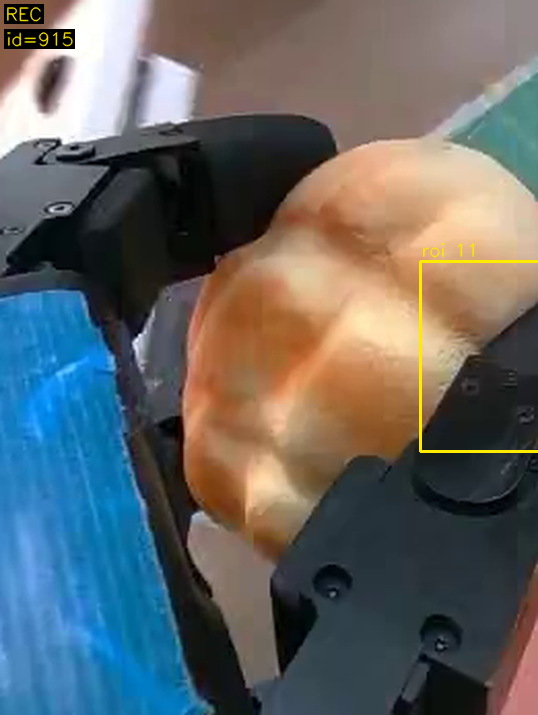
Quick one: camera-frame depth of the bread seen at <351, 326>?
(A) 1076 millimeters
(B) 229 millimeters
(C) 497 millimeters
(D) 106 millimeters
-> (D)
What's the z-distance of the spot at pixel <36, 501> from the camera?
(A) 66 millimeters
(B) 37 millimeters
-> (A)
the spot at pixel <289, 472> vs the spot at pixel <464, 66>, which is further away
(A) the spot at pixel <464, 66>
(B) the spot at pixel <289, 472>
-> (A)
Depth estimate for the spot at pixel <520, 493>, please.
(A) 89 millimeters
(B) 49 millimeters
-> (A)
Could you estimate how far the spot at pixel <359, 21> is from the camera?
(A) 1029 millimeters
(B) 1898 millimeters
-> (B)
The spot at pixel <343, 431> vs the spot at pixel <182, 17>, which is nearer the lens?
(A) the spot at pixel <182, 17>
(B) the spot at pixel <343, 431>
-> (B)
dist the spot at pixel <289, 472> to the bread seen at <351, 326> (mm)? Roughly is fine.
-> 21 millimeters
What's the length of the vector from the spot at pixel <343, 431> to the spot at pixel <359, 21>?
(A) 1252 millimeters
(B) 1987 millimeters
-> (B)
